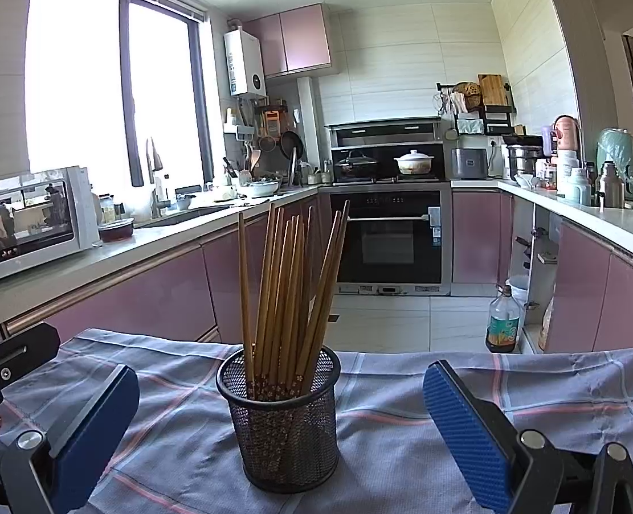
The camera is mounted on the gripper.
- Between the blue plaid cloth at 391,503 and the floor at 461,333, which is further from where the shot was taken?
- The floor
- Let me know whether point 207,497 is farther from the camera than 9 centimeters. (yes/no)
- Yes
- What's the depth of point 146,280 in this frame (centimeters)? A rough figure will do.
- 87 centimeters
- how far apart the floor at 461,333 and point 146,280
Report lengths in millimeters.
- 1657 millimeters
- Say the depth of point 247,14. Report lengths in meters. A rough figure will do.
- 2.28 meters
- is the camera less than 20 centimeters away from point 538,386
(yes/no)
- No
